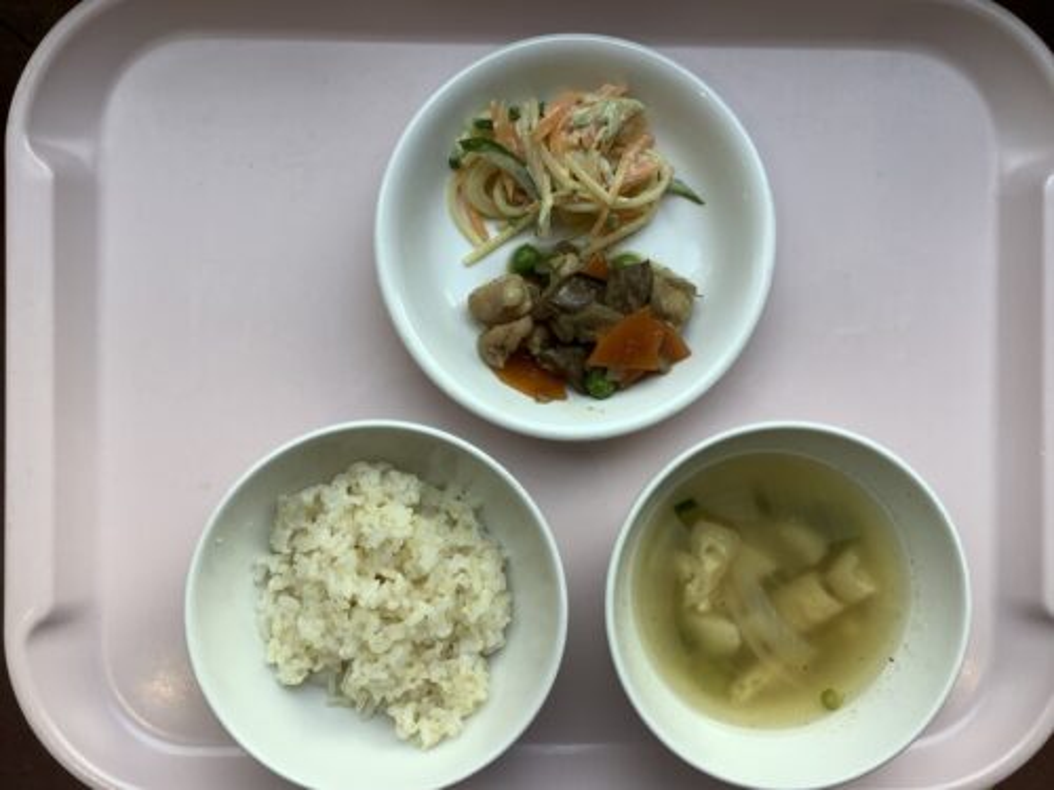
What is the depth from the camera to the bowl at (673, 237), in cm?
34.5
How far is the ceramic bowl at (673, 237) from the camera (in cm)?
34.5
